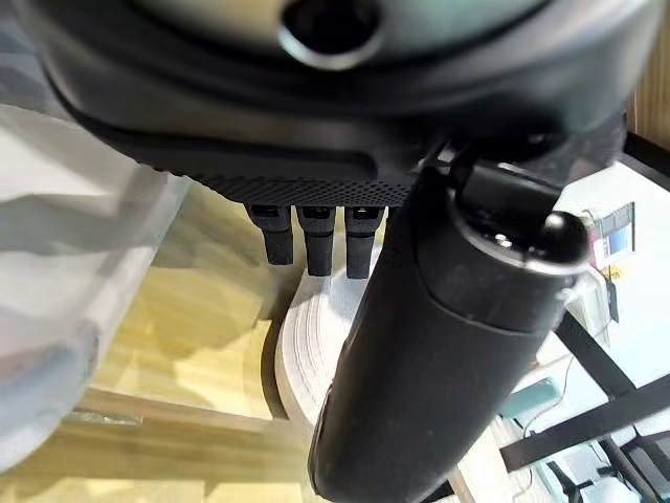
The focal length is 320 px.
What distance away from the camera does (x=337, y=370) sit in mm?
74

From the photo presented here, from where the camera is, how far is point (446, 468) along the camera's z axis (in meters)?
0.07

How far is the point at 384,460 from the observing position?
7.0 centimetres

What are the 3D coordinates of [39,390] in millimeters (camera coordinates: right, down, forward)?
(-90, 36, 90)

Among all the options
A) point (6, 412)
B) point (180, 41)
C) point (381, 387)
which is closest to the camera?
point (180, 41)

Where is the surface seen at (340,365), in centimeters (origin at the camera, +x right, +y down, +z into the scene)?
(-0.2, 2.3, 7.3)

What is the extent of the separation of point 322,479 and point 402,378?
47 millimetres

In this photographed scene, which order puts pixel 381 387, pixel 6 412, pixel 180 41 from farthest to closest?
pixel 6 412 > pixel 381 387 > pixel 180 41

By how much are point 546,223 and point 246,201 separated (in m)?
0.07

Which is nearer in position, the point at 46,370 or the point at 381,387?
the point at 381,387

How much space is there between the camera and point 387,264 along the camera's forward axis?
5.6 cm

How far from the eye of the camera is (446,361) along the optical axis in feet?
0.18

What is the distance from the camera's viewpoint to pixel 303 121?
4.7 centimetres

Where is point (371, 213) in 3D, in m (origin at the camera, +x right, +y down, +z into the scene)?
(0.009, -0.023, 0.141)

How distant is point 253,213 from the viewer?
0.427 ft

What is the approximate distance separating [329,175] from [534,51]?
0.111 feet

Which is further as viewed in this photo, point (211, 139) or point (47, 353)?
point (47, 353)

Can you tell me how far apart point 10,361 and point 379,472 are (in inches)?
4.29

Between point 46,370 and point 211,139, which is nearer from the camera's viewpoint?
point 211,139

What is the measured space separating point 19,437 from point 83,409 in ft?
0.08

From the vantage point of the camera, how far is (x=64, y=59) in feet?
0.14

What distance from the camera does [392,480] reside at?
0.07 metres
